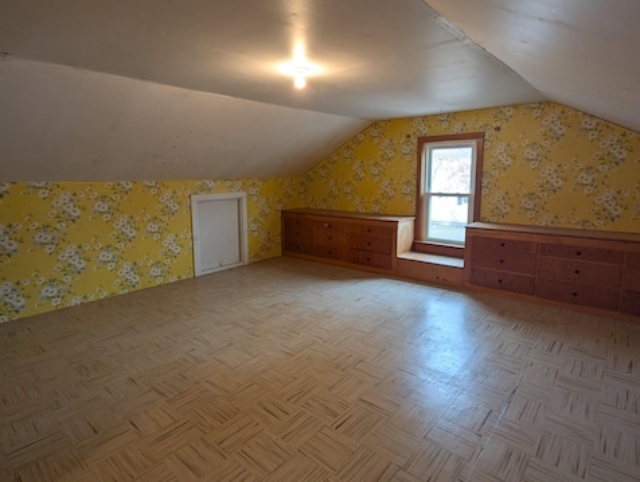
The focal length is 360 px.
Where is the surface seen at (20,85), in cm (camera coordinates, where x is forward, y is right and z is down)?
(254, -200, -105)

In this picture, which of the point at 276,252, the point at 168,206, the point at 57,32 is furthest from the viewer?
the point at 276,252

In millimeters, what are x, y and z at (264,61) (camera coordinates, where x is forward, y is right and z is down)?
(2376, -359, -1194)

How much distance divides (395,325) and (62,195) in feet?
11.6

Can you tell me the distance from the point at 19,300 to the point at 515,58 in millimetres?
4624

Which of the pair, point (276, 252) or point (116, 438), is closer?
point (116, 438)

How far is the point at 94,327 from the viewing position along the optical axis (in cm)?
343

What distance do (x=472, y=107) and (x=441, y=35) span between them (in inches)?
93.8

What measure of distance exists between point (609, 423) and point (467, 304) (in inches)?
69.3

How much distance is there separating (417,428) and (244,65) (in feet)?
8.20

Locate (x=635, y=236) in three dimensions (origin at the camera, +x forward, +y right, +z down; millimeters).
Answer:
(3180, 2956, -46)

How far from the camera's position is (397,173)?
5031 millimetres

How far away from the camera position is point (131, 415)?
2.21m

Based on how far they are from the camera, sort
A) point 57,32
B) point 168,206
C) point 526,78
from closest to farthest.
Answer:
1. point 57,32
2. point 526,78
3. point 168,206

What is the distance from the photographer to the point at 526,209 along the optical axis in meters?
3.96

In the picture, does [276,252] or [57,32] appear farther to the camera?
[276,252]

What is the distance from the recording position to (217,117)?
3.73 m

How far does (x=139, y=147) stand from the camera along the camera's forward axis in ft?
12.1

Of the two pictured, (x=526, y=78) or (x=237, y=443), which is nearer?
(x=237, y=443)

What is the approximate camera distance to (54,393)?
8.06 feet

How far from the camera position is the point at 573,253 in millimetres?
3314

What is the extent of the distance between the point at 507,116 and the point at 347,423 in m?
3.68

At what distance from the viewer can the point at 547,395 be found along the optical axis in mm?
2178
